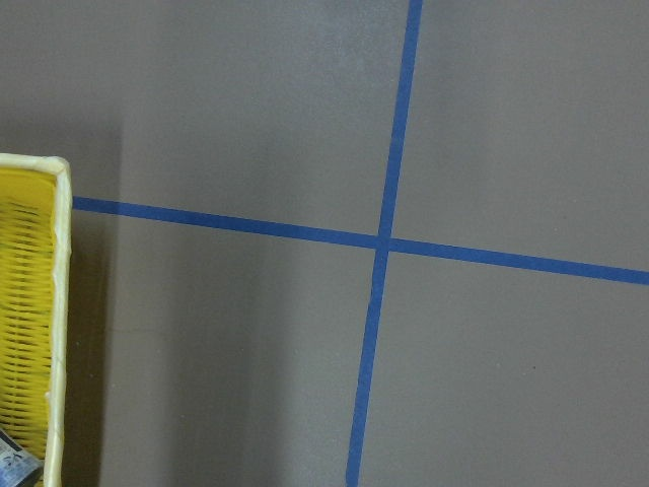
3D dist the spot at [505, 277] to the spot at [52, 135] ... 14.4 in.
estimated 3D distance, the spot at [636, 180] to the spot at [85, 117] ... 16.7 in.
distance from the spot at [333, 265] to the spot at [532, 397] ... 7.2 in.
